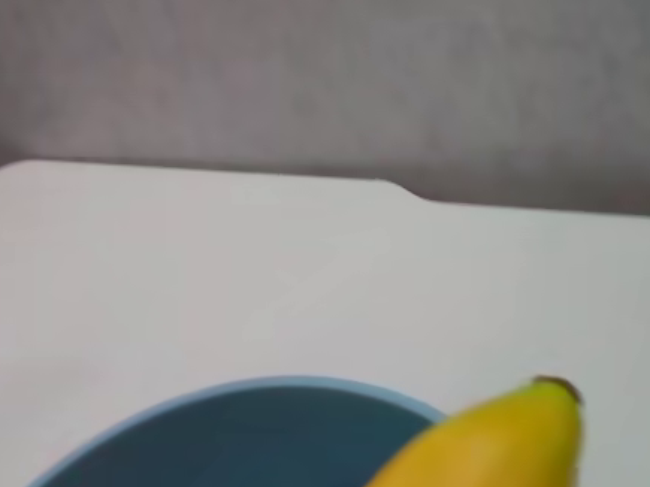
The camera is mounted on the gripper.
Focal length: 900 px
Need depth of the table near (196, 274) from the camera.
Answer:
Maybe 577 mm.
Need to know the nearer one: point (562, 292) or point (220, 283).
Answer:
point (562, 292)
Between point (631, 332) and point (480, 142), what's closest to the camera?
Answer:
Point (631, 332), I think.
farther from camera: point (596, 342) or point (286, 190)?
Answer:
It's point (286, 190).
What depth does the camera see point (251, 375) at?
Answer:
475 mm.
